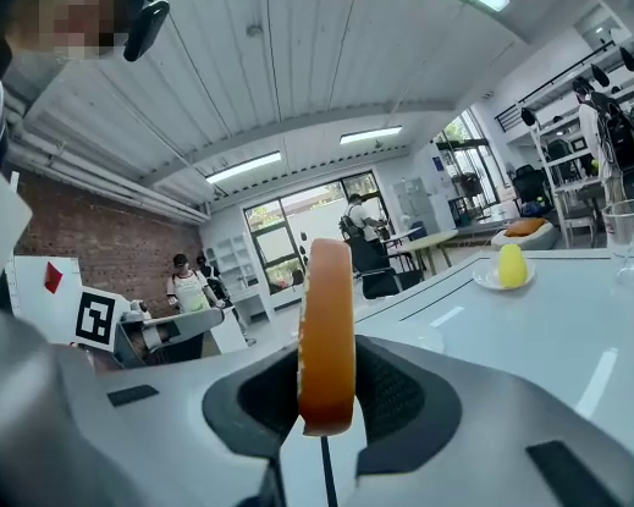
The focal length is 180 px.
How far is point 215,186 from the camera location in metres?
3.49

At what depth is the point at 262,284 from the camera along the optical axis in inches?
162.88

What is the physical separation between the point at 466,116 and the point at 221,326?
25.224ft

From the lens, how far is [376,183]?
444.6 cm

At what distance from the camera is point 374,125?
3.00 m

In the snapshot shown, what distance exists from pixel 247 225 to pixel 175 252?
1.80m

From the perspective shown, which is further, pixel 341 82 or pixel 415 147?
pixel 415 147

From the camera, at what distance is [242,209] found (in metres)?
4.30

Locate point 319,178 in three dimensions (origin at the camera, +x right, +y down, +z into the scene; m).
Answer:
(0.046, -1.897, 4.461)

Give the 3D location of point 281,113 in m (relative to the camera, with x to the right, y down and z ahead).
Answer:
(-0.522, -1.929, 2.144)

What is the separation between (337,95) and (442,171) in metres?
3.87

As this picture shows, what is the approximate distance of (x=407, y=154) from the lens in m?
4.33

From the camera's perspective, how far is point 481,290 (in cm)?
28.2

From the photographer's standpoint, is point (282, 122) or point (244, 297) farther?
point (244, 297)

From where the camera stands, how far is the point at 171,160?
2.19 meters

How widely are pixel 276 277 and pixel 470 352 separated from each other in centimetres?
457.2

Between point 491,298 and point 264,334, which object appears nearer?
point 491,298

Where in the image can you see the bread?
(326,298)
